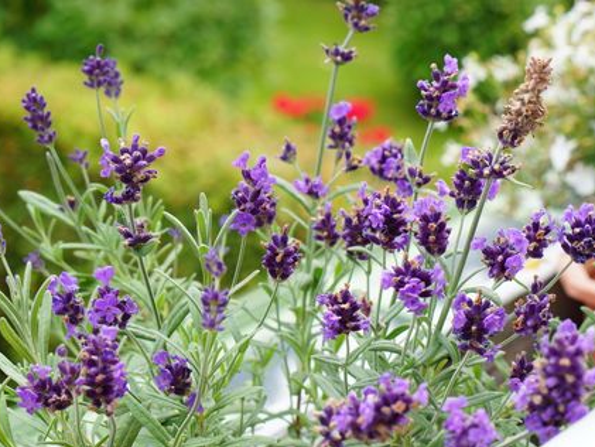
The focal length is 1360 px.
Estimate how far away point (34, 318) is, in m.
0.720
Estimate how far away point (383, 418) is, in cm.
56.8
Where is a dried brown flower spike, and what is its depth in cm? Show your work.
Location: (526, 103)
Edge pixels: (508, 146), (546, 58)
Span in pixels = √((546 - 508)² + (146 - 58)²) = 96 px
Actual span ≈ 4.4 cm
Distance = focal length × actual span / span in pixels = 1360 × 4.4 / 96 = 62.3 cm
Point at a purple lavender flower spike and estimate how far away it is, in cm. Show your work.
Location: (558, 382)
Edge pixels: (540, 442), (577, 330)
Span in pixels = √((577 - 540)² + (442 - 330)²) = 118 px
Actual span ≈ 5.0 cm
Distance = focal length × actual span / span in pixels = 1360 × 5.0 / 118 = 57.6 cm
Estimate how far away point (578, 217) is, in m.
0.683
